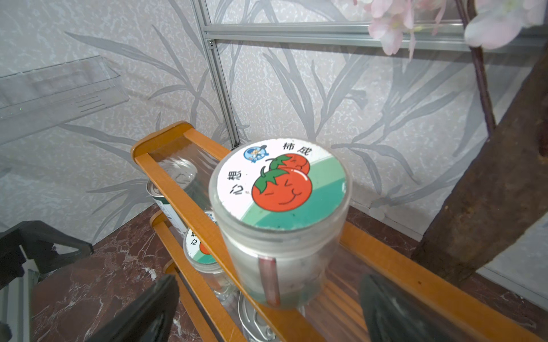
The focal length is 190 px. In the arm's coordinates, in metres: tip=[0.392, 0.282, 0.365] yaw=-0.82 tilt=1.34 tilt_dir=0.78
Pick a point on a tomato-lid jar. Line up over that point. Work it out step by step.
Tomato-lid jar: at (282, 225)
Going straight down, the gripper lands at: (280, 321)
Error right in the image ≈ 0.009 m
Error up in the image ≈ 0.014 m
Image right, in the arm's axes = (cos(yaw), sin(yaw)) = (cos(-0.82), sin(-0.82)) = (0.682, -0.731)
Image up, in the arm's axes = (-sin(yaw), cos(yaw)) = (0.731, 0.682)
Move = error right * image right + error up * image up = 0.009 * (0.682, -0.731) + 0.014 * (0.731, 0.682) = (0.016, 0.003) m
New position = tip + move = (0.392, 0.282) + (0.016, 0.003) = (0.408, 0.285) m
Distance to move = sqrt(0.016^2 + 0.003^2) = 0.016 m
Lined up already (within 0.02 m)? 0.016 < 0.02, so yes
